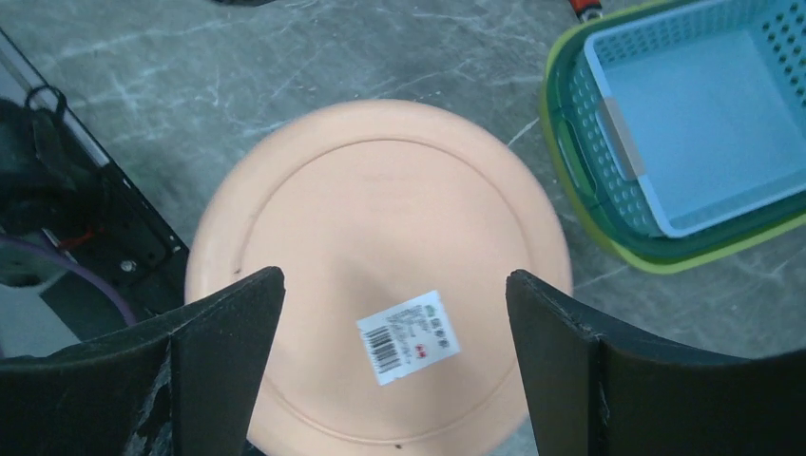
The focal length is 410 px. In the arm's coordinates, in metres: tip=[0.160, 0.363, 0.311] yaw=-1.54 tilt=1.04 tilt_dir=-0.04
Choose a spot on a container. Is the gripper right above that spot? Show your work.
Container: pixel (380, 219)
Where the gripper would land: (387, 282)
Offset right in the image ≈ -0.003 m
Offset up in the image ≈ 0.031 m
Image right, in the arm's axes = (cos(yaw), sin(yaw)) = (cos(-1.54), sin(-1.54)) = (0.031, -1.000)
Image up, in the arm's axes = (-sin(yaw), cos(yaw)) = (1.000, 0.031)
Move = offset right × image right + offset up × image up = -0.003 × (0.031, -1.000) + 0.031 × (1.000, 0.031) = (0.031, 0.004) m
Target = tip + move = (0.160, 0.363) + (0.031, 0.004) = (0.191, 0.367) m
Distance to move = √(0.031² + 0.004²) = 0.031 m
Lined up (within 0.02 m)? 0.031 ≥ 0.02, so no
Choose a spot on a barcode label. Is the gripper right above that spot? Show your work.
Barcode label: pixel (407, 336)
Where the gripper would land: (387, 282)
Offset right in the image ≈ 0.010 m
Offset up in the image ≈ -0.026 m
Image right, in the arm's axes = (cos(yaw), sin(yaw)) = (cos(-1.54), sin(-1.54)) = (0.031, -1.000)
Image up, in the arm's axes = (-sin(yaw), cos(yaw)) = (1.000, 0.031)
Move = offset right × image right + offset up × image up = 0.010 × (0.031, -1.000) + (-0.026) × (1.000, 0.031) = (-0.026, -0.011) m
Target = tip + move = (0.160, 0.363) + (-0.026, -0.011) = (0.134, 0.352) m
Distance to move = √((-0.026)² + (-0.011)²) = 0.028 m
Lined up (within 0.02 m)? 0.028 ≥ 0.02, so no
